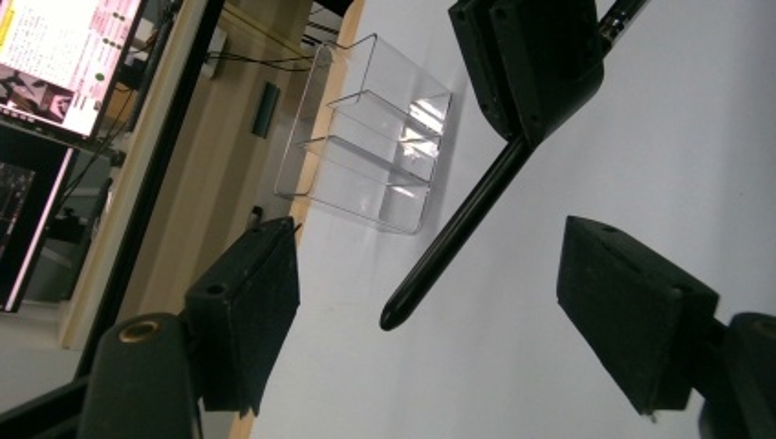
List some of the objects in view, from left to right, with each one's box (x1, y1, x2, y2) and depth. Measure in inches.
computer monitor: [0, 0, 145, 139], 54.7 in
clear plastic organizer: [275, 35, 452, 234], 10.9 in

